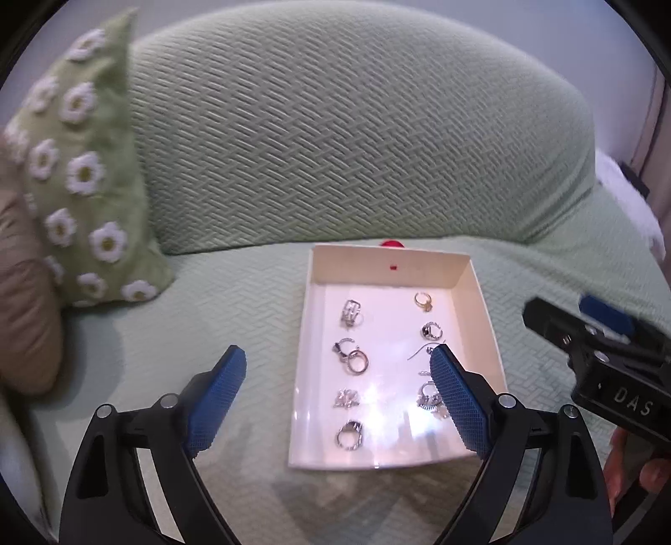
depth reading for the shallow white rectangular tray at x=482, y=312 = 22.3 cm
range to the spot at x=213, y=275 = 29.5 cm
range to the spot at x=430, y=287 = 29.1 cm
